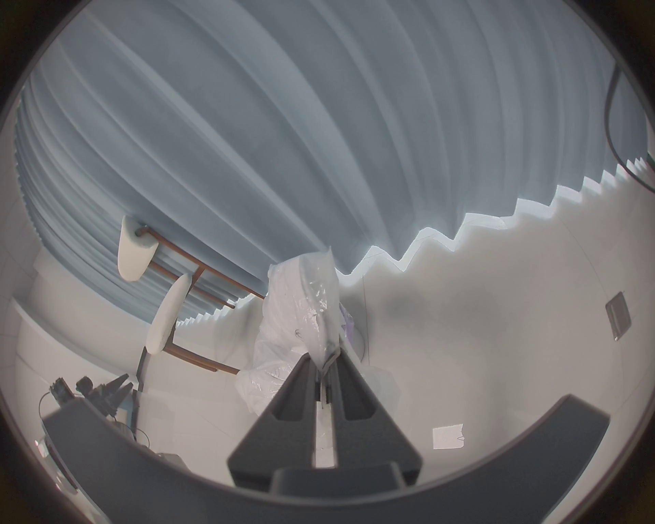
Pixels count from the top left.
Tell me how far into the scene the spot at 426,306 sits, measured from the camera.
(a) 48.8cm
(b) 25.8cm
a
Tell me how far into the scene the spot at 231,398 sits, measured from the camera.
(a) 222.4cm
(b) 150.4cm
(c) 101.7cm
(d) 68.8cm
d
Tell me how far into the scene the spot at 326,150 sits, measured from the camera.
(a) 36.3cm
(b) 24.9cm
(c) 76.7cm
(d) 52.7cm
a
